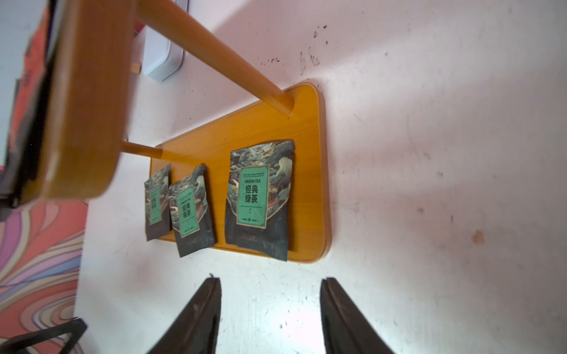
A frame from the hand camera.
How much distance separates the camera from the surface at (76, 236)? Give it in mm. Tell me briefly. Estimated at 580 millimetres.
If I drew a straight line from the surface at (97, 244) to the surface at (280, 330), how long would it be? Give it in mm. Tell me briefly. Close to 532 millimetres.
Tell me if the surface at (280, 330) is nearer to the camera than 300 millimetres. Answer yes or no. Yes.
